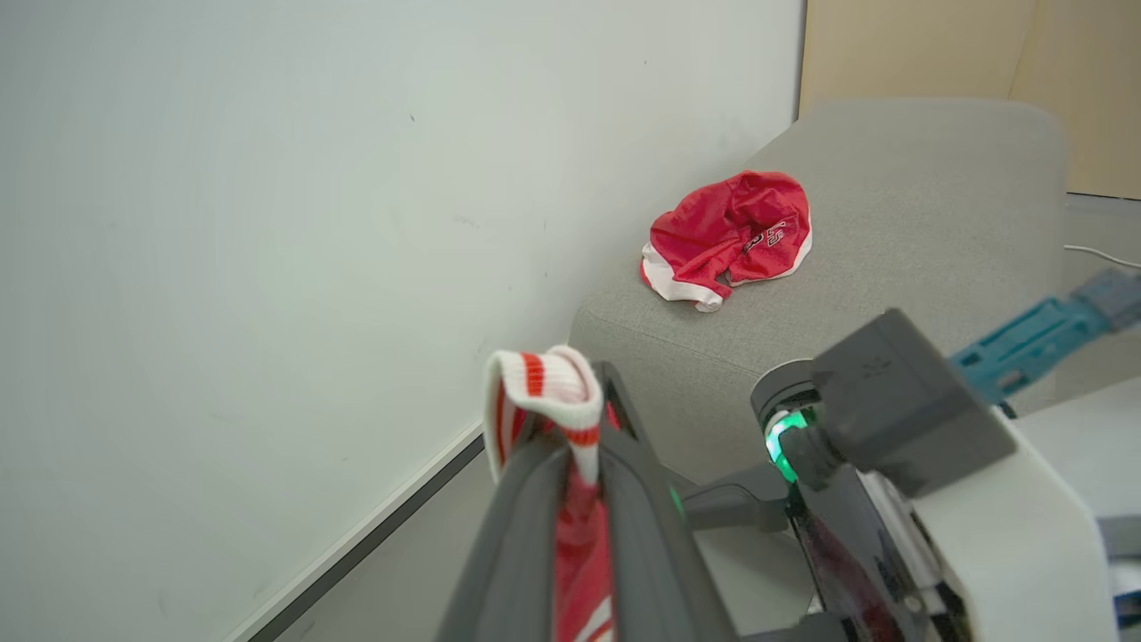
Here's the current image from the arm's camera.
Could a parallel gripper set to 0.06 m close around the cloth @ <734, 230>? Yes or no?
no

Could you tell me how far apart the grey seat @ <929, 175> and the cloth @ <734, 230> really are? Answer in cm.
34.7 cm

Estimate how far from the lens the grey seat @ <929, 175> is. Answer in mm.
633 mm

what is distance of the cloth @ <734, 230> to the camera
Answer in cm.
56.7 cm

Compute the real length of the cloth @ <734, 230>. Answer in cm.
23.5 cm

